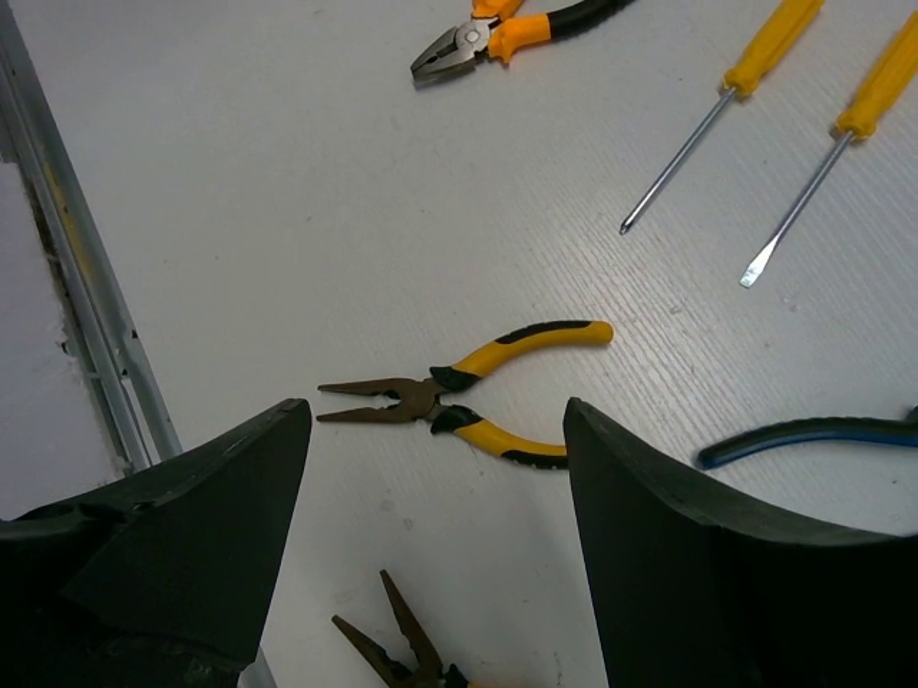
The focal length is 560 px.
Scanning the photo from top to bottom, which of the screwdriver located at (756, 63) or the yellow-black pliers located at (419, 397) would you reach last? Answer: the yellow-black pliers
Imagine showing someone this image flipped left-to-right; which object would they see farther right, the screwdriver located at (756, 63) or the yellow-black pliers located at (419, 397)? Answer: the yellow-black pliers
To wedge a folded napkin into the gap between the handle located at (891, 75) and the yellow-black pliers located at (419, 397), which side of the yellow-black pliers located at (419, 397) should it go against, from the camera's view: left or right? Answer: right
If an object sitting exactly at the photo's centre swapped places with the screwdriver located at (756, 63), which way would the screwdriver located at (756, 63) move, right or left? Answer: left
